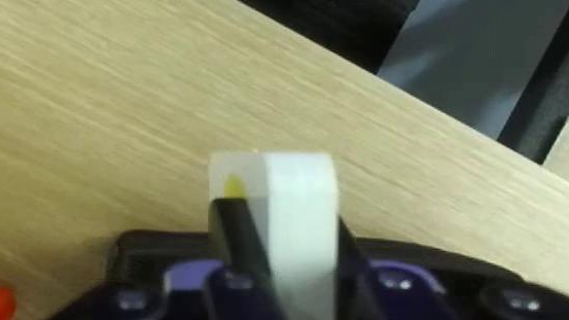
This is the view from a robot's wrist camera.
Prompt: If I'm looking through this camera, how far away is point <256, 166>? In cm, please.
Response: The camera is 16.4 cm from point <256, 166>.

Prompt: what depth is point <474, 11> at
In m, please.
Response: Roughly 0.930 m.

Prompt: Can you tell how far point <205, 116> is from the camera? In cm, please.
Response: Around 37.0 cm.

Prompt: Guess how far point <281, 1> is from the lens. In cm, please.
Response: About 121.4 cm from the camera.

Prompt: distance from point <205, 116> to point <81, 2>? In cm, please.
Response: roughly 8.2 cm

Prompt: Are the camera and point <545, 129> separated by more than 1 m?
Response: No

